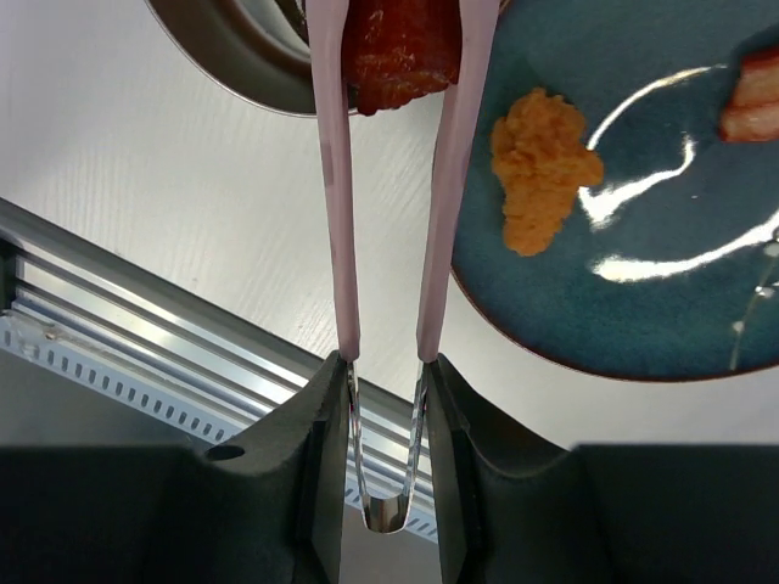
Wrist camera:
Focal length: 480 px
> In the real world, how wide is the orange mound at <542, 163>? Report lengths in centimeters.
I'd say 4.0 cm.
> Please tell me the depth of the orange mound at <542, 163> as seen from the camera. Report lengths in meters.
Close to 0.165 m.
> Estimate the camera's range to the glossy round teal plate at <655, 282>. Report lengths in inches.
Around 9.2 in.
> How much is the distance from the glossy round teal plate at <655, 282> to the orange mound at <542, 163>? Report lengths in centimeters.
Estimated: 10.9 cm.
